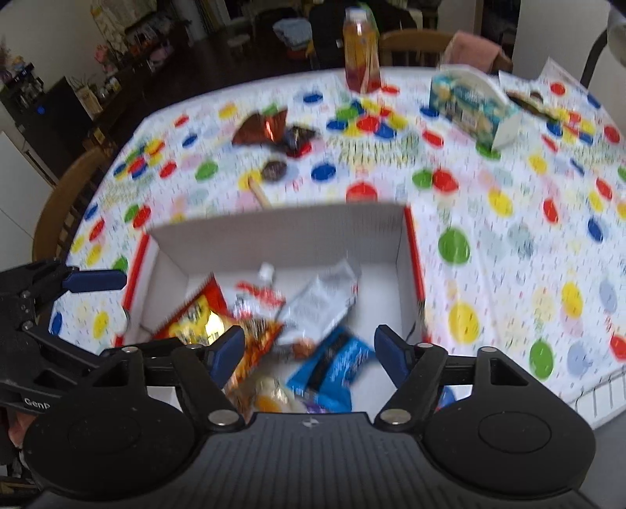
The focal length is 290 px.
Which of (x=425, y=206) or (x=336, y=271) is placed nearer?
(x=336, y=271)

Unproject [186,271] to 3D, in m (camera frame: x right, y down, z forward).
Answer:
(-0.164, 0.014, 0.362)

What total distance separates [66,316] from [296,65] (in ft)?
8.12

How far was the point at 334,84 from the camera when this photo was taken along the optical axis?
21.87 inches

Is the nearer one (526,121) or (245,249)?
(245,249)

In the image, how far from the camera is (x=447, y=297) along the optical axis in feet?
1.00

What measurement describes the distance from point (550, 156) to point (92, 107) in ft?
9.69

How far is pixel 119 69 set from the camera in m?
2.13

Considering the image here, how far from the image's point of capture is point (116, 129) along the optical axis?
216.9cm

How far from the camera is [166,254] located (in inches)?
12.73

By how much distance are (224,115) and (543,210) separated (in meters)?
0.64

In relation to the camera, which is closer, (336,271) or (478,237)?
(336,271)

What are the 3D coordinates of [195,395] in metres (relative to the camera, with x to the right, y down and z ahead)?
(-0.028, 0.033, 0.063)

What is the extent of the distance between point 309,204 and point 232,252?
114 millimetres

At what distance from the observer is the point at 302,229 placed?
292 mm

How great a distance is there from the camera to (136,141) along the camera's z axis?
59.9 centimetres

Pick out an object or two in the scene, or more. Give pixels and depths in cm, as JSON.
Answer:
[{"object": "blue packet", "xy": [337, 364], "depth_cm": 26.0}, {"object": "silver packet", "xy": [325, 298], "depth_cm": 29.2}, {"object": "juice bottle", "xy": [362, 51], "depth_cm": 43.9}, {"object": "tissue box", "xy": [470, 106], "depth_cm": 38.2}, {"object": "brown foil wrapper", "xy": [260, 125], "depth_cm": 45.4}, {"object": "stick", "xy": [260, 192], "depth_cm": 41.8}]

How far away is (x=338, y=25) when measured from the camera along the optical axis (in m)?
1.40
